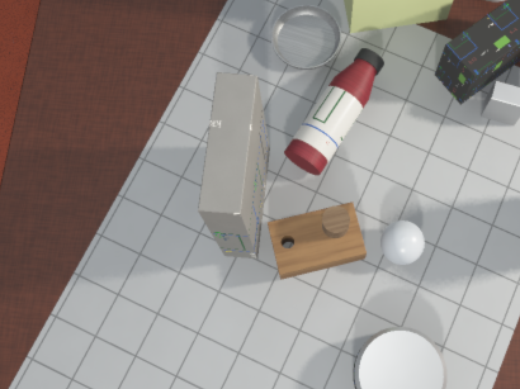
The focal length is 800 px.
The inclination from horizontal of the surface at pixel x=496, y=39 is 0°.
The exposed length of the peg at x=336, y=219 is 2.5 cm.
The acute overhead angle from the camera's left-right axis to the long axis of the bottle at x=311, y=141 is 57°.
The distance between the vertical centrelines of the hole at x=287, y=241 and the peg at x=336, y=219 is 4.9 cm.
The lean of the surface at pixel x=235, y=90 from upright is 90°.
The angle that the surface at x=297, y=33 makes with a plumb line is 90°.
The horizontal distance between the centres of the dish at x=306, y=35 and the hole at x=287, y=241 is 22.7 cm.
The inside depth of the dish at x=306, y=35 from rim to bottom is 1.1 cm.
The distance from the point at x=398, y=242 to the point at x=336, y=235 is 6.0 cm.
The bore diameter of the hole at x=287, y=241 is 1.3 cm.
